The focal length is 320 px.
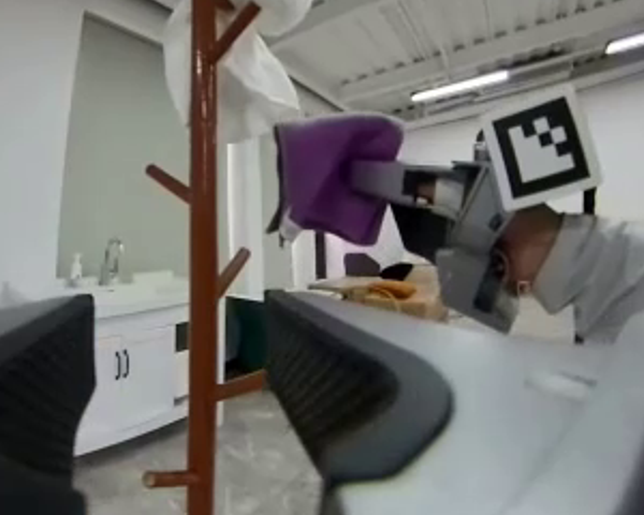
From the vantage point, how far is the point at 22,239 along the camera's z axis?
1.082 m

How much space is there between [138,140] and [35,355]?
2006mm

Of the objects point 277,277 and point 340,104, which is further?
point 340,104

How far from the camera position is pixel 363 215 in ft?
1.058

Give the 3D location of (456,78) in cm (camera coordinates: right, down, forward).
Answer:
(182.7, -203.9, 383.5)

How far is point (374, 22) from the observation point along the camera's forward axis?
264.6cm

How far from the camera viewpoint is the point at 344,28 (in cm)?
267.5

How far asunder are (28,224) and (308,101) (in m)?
3.427

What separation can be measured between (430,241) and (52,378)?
28.6 cm

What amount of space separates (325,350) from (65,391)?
0.224 feet

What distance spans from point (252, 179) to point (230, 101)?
2.439m

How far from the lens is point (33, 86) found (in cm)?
98.4

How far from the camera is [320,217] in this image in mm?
311

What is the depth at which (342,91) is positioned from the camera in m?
3.987

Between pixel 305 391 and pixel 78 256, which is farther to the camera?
pixel 78 256

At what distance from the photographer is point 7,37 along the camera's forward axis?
31.01 inches

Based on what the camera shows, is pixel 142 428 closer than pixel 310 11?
Yes

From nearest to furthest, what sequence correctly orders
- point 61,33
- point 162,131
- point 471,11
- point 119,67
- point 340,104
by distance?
1. point 61,33
2. point 119,67
3. point 162,131
4. point 471,11
5. point 340,104

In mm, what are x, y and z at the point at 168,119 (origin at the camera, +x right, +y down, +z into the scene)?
(-985, -899, 1850)

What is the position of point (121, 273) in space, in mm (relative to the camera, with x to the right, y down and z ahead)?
(-1077, 154, 1618)

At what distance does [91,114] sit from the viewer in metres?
1.321

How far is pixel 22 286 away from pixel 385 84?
416.8cm

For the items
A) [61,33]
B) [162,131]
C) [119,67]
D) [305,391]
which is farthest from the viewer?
[162,131]
